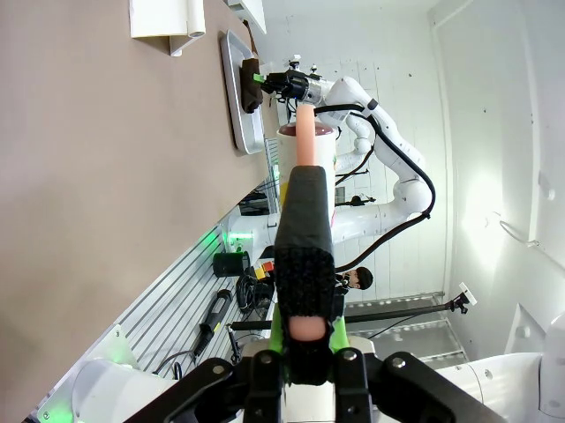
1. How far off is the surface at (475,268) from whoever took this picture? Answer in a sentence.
In this image, the depth of the surface at (475,268) is roughly 321.6 cm.
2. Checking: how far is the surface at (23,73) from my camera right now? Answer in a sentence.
In camera coordinates, the surface at (23,73) has a depth of 19.2 cm.
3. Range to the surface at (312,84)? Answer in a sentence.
The camera sees the surface at (312,84) at a depth of 99.3 cm.
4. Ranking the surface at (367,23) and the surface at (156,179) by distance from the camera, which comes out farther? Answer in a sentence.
Between the surface at (156,179) and the surface at (367,23), the one that lies farther from the camera is the surface at (367,23).
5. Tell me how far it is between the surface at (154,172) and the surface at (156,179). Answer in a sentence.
distance from the surface at (154,172) to the surface at (156,179) is roughly 1.2 cm
